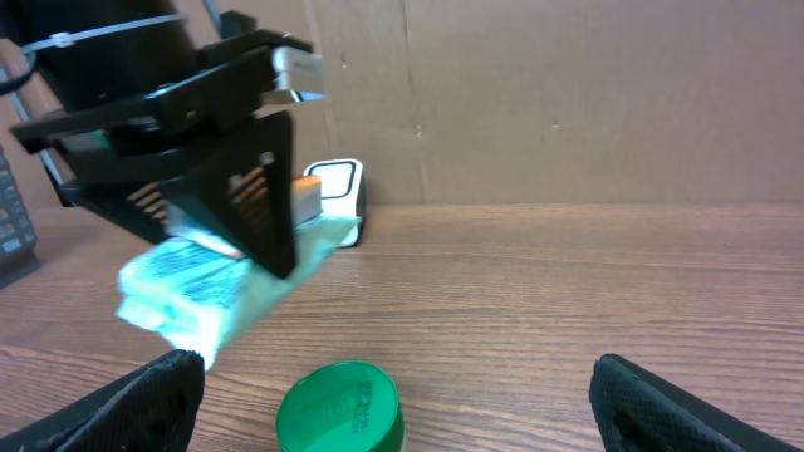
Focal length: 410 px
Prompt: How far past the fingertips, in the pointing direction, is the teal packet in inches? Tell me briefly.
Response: Close to 2.7 inches.

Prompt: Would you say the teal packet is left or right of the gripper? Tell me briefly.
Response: From what I can see, left.

